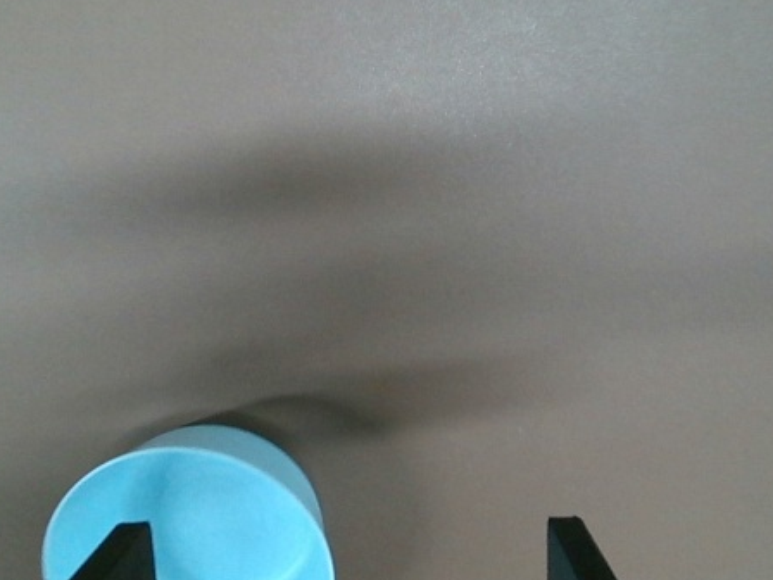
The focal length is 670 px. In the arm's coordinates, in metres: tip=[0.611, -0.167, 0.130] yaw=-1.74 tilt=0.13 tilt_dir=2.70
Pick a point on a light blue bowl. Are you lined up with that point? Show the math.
Light blue bowl: pixel (228, 504)
Where the gripper would land: (379, 352)
Gap right in the picture ≈ -0.072 m
Gap up in the picture ≈ -0.075 m
Picture right, in the arm's axes = (cos(yaw), sin(yaw)) = (cos(-1.74), sin(-1.74)) = (-0.168, -0.986)
Picture up, in the arm's axes = (-sin(yaw), cos(yaw)) = (0.986, -0.168)
Move = gap right · picture right + gap up · picture up = -0.072 · (-0.168, -0.986) + (-0.075) · (0.986, -0.168) = (-0.062, 0.084) m
Goal = tip + move = (0.611, -0.167) + (-0.062, 0.084) = (0.549, -0.083) m
Distance to move = √((-0.062)² + 0.084²) = 0.104 m
Lined up (within 0.02 m)? 0.104 ≥ 0.02, so no
